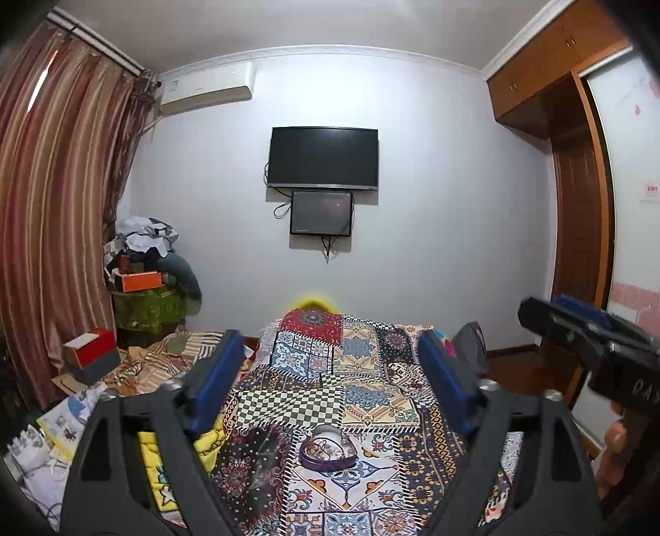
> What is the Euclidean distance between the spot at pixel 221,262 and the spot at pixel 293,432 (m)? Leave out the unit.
1.52
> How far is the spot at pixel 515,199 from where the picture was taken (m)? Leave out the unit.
1.63
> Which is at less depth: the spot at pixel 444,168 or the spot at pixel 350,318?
spot at pixel 350,318
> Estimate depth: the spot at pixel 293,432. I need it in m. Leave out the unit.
0.43
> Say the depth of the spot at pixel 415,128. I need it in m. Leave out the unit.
1.59
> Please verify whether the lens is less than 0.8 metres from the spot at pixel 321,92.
No.
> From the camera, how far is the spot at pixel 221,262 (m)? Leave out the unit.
1.72
